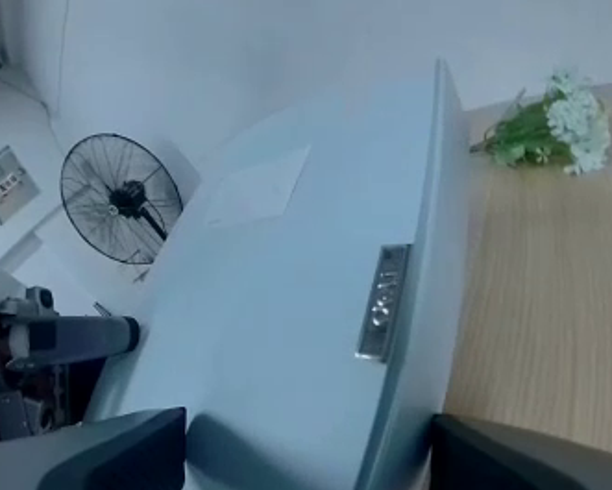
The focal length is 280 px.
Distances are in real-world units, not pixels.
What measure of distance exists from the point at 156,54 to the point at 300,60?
67.1 cm

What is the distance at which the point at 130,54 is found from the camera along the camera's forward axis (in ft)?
3.33

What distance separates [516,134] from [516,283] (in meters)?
0.22

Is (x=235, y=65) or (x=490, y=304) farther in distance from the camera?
(x=235, y=65)

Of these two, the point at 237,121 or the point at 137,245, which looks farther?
the point at 137,245

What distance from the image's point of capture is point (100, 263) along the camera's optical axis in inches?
91.84

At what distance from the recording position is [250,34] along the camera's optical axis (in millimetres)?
723

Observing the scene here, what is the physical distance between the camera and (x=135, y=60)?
101.9cm

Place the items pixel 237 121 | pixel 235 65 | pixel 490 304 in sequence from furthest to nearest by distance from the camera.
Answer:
1. pixel 237 121
2. pixel 235 65
3. pixel 490 304

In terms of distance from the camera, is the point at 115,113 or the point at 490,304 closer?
the point at 490,304

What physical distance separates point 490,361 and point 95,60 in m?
1.91

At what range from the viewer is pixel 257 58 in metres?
0.77

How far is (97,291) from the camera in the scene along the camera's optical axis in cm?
229.0

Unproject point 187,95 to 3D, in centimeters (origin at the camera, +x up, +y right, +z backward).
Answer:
(60.0, -46.1, -101.5)

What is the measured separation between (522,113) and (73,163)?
179.0cm

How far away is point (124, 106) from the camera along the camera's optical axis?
4.218ft

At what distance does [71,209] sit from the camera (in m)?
1.25

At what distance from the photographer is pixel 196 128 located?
3.664 ft

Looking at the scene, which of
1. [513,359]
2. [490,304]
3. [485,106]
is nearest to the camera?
[513,359]

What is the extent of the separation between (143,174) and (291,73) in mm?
1158

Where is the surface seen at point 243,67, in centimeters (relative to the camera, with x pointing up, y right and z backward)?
(56.1, -19.4, -81.3)

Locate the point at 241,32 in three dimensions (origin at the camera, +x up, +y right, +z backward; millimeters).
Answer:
(633, -187, -731)

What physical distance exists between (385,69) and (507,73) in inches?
10.64
